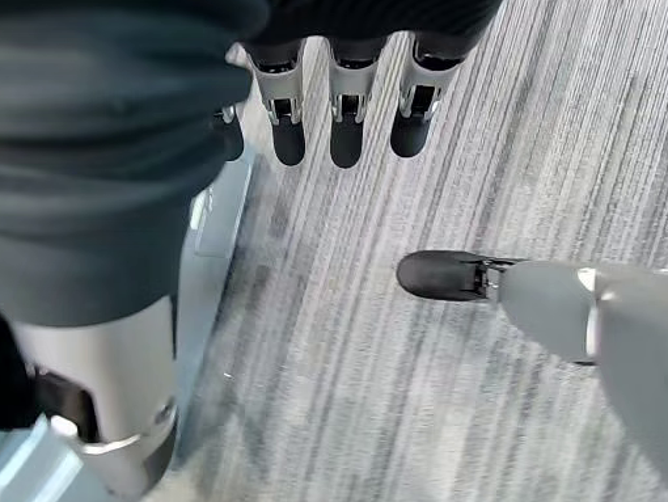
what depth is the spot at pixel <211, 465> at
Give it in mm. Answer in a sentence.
The spot at pixel <211, 465> has a depth from the camera of 621 mm.
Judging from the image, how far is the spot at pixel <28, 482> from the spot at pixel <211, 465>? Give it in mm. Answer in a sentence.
From the spot at pixel <28, 482> to the spot at pixel <211, 465> it is 303 mm.
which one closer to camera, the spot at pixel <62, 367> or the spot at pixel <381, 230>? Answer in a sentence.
Between the spot at pixel <381, 230> and the spot at pixel <62, 367>, the nearer to the camera turns out to be the spot at pixel <62, 367>.
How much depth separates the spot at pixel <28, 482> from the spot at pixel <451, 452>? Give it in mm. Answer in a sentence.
Depth-wise, the spot at pixel <451, 452> exceeds the spot at pixel <28, 482> by 189 mm.
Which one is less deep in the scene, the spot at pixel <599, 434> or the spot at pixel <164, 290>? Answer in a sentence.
Looking at the spot at pixel <599, 434> and the spot at pixel <164, 290>, the camera sits closer to the spot at pixel <164, 290>.
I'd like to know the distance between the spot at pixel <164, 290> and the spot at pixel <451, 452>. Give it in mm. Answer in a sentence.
The estimated distance from the spot at pixel <451, 452> to the spot at pixel <164, 290> is 564 mm.
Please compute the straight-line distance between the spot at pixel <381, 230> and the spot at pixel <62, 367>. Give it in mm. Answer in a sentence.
A straight line from the spot at pixel <381, 230> to the spot at pixel <62, 367> would be 518 mm long.
